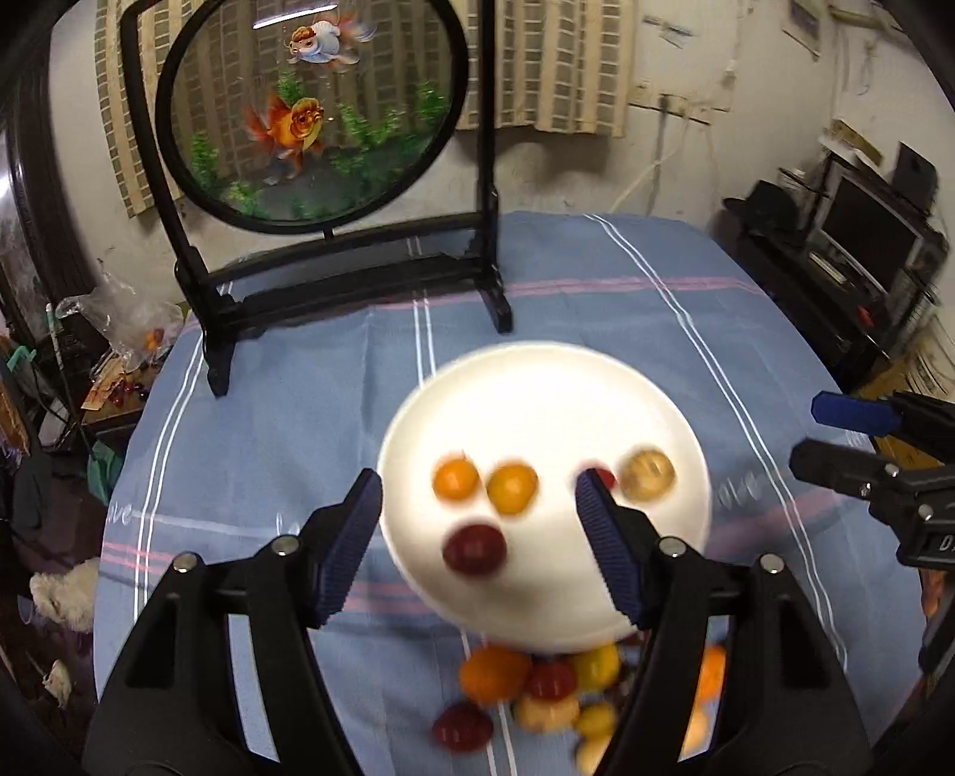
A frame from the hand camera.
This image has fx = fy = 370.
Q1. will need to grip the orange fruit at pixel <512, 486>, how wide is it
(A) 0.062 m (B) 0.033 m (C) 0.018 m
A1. B

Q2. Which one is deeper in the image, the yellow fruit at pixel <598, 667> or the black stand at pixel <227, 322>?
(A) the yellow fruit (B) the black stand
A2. B

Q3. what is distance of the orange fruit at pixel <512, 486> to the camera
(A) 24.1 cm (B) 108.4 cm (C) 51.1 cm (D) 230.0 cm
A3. A

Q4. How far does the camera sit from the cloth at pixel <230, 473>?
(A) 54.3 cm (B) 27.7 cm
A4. B

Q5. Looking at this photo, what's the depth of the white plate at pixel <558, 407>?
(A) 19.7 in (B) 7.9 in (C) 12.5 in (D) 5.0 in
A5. C

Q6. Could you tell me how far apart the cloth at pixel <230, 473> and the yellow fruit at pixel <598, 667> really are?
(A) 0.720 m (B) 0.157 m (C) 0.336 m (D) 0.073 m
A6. C

